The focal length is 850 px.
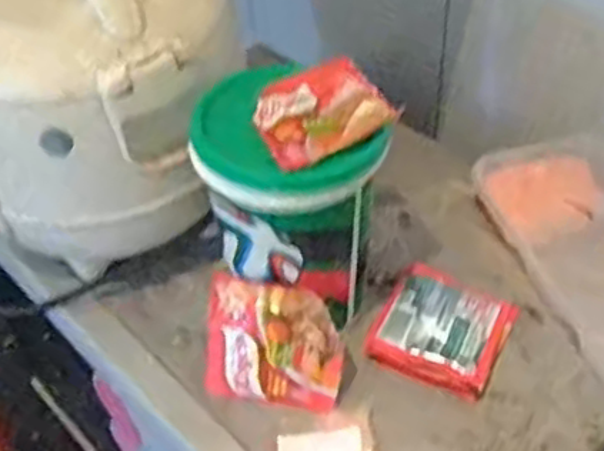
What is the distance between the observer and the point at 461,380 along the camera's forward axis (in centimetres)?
51.9

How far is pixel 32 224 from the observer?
0.551 meters

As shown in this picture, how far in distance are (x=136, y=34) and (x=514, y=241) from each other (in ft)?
0.962

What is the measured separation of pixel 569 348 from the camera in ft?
1.809

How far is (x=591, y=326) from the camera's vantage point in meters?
0.545

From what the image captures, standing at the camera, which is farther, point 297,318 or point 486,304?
point 486,304

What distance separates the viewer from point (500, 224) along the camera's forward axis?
2.000ft

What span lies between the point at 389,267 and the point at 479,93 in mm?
238

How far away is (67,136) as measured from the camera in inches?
19.27

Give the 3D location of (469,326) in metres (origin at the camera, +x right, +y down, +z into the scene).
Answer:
(0.107, 0.064, 0.546)

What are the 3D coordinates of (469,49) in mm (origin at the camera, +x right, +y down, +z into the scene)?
(147, -156, 754)

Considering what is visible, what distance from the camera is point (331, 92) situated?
19.86 inches

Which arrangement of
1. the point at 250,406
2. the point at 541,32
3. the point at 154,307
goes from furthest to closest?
the point at 541,32
the point at 154,307
the point at 250,406

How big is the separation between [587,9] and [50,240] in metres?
0.416

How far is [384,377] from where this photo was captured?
1.752 feet

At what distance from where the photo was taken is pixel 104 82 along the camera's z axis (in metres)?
0.473

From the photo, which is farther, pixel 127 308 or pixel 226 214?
pixel 127 308

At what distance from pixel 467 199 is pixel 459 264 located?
0.063 metres

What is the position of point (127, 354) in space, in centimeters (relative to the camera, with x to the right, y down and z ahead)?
(-12.5, 9.3, 60.3)

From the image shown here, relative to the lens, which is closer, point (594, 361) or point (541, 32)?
point (594, 361)

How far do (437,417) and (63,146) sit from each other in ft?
0.905

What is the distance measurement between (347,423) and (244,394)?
6.6 cm

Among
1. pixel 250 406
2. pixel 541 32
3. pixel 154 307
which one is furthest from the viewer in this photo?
pixel 541 32
